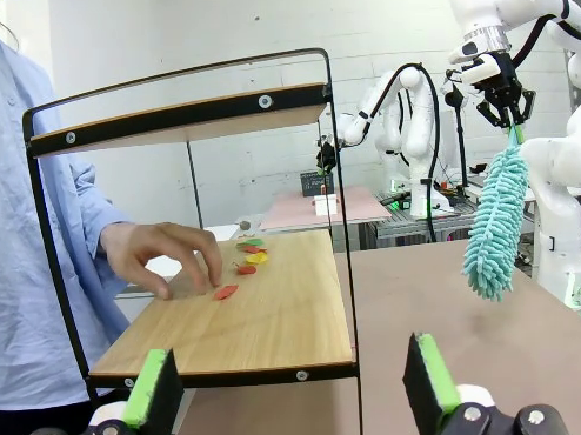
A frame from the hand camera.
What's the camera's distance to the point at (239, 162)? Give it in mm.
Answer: about 3587 mm
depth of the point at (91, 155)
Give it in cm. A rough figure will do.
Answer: about 209 cm
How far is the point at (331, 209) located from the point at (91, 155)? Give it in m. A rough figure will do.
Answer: about 1.29 m
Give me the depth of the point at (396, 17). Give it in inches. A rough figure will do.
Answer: about 132 in
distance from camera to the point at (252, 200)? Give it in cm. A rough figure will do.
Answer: about 364 cm
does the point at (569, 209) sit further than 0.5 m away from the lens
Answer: yes
